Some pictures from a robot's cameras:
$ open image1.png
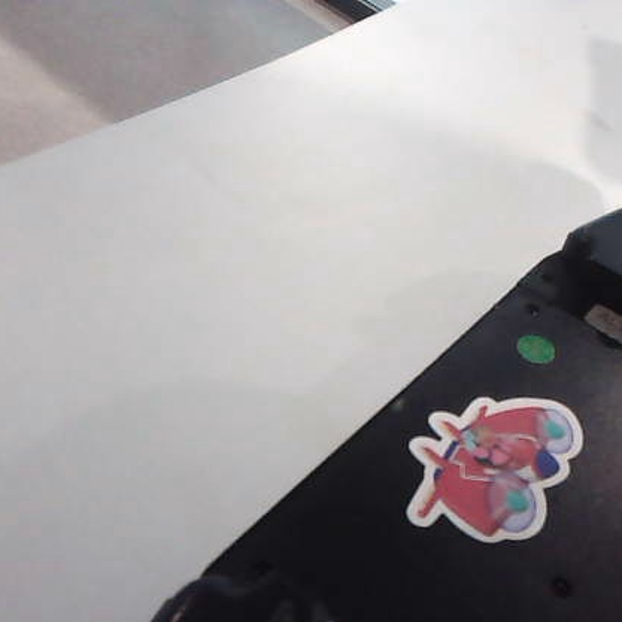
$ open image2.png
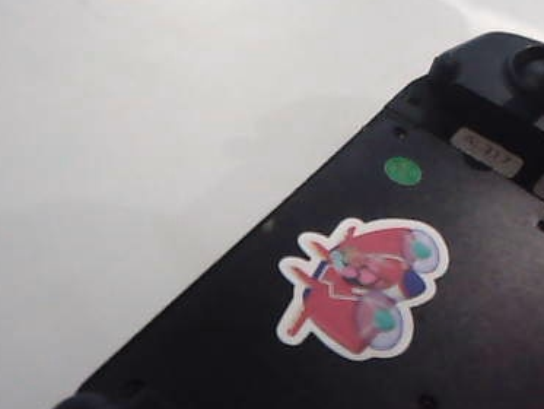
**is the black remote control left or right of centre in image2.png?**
Right.

